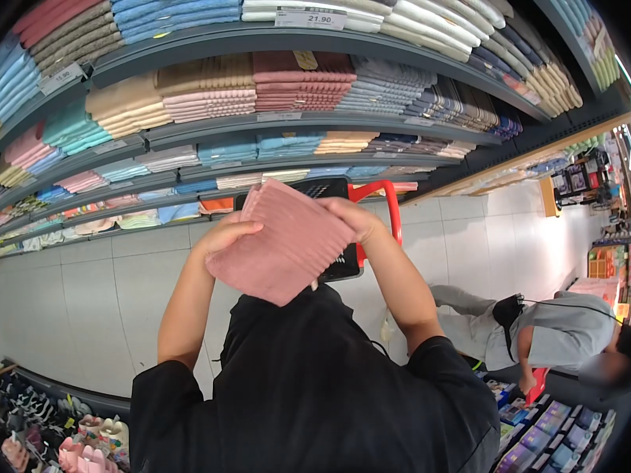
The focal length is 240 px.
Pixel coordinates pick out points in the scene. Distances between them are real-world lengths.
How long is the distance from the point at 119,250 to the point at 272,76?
1.701 metres

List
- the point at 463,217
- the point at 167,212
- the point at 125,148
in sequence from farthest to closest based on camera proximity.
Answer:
the point at 463,217, the point at 167,212, the point at 125,148

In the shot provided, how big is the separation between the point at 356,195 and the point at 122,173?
85.5cm

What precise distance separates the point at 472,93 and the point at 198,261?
2.919 feet

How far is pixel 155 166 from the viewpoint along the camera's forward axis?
65.4 centimetres

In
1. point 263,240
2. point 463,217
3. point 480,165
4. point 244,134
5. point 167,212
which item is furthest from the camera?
point 463,217

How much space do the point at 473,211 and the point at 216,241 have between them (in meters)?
2.581

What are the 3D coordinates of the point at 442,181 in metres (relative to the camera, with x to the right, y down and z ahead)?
(0.737, -0.319, 1.240)

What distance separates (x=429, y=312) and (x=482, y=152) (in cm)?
95.2

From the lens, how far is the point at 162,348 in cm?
32.2

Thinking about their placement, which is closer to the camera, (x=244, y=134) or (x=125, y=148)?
(x=125, y=148)

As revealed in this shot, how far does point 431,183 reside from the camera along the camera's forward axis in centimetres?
134.4

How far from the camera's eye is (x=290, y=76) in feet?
1.232

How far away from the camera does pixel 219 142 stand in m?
0.668

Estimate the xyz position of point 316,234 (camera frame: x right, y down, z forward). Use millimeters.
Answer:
(2, -3, 391)

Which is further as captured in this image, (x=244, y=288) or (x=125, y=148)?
(x=125, y=148)

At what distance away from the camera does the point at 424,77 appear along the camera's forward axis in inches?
16.31

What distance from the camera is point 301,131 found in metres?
0.640

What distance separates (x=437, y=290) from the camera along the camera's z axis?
1.499m

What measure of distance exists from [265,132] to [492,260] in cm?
263.2

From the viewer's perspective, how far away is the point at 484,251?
83.82 inches

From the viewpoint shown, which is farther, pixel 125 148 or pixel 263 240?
pixel 125 148

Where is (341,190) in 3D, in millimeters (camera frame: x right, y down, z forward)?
(109, -193, 1005)
